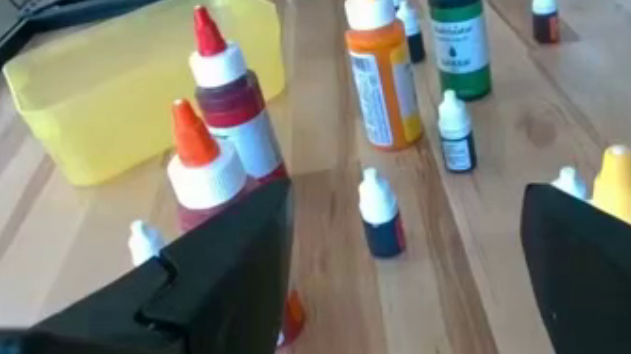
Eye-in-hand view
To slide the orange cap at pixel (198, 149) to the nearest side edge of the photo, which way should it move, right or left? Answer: Left
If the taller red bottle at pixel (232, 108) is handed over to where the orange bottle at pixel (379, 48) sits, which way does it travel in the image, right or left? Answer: Right
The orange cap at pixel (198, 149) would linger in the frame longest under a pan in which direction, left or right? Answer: Left
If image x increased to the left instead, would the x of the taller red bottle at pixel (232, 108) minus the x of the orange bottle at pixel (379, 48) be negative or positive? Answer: Positive
